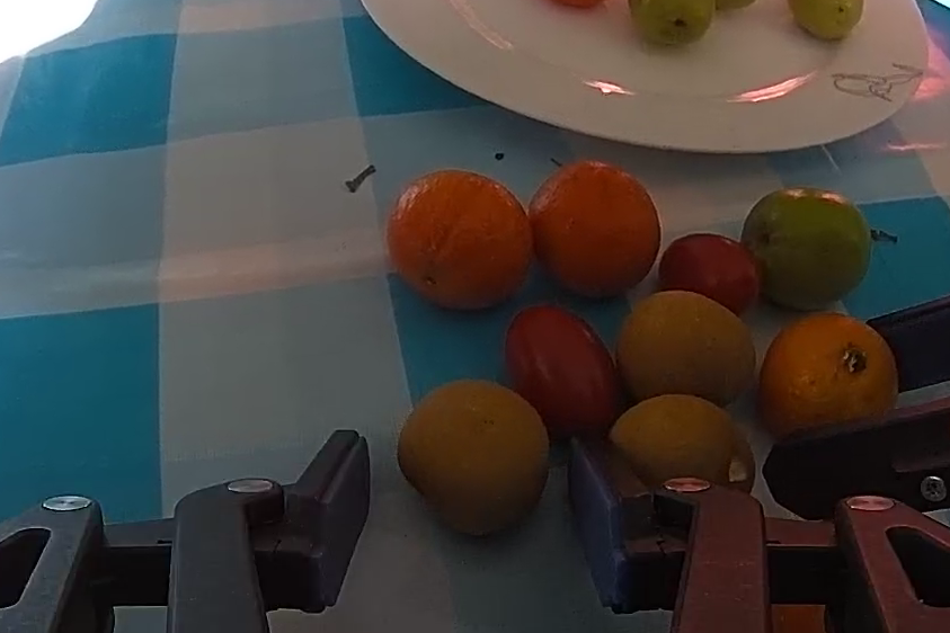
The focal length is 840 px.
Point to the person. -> The camera can't see the person from here.
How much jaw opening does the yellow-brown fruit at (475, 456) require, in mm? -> 27mm
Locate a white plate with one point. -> (495, 23)
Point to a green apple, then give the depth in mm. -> (807, 248), 186mm
